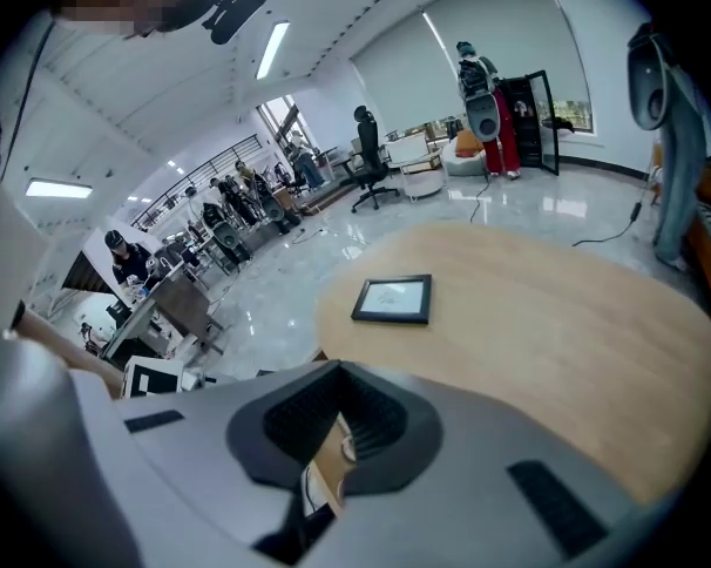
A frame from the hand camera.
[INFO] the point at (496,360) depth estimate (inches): 7.9
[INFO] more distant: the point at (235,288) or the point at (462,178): point at (235,288)
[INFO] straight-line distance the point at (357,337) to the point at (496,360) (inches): 9.2
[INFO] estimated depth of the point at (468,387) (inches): 7.7
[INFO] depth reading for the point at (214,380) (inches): 7.3
